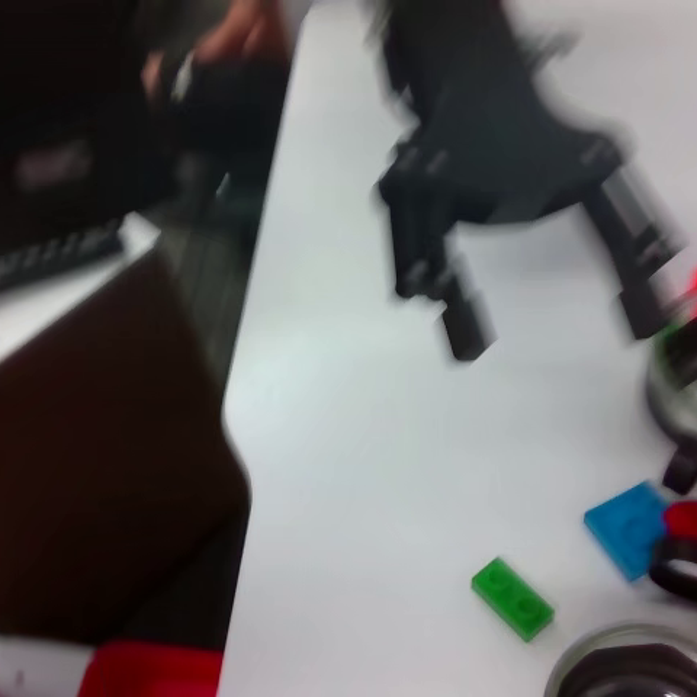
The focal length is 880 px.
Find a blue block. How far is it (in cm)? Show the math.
Pixel: (626, 523)
Edges: (606, 550), (666, 506)
Span in pixels = √((666 - 606)² + (550 - 506)²) = 74 px
True span ≈ 3.2 cm
Depth = focal length × true span / span in pixels = 880 × 3.2 / 74 = 38.1 cm
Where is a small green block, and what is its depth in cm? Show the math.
Pixel: (497, 584)
Edges: (497, 613), (526, 585)
Span in pixels = √((526 - 497)² + (613 - 585)²) = 40 px
True span ≈ 1.7 cm
Depth = focal length × true span / span in pixels = 880 × 1.7 / 40 = 37.4 cm
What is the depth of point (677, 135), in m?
0.529
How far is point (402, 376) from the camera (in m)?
0.457
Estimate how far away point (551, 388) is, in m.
0.438
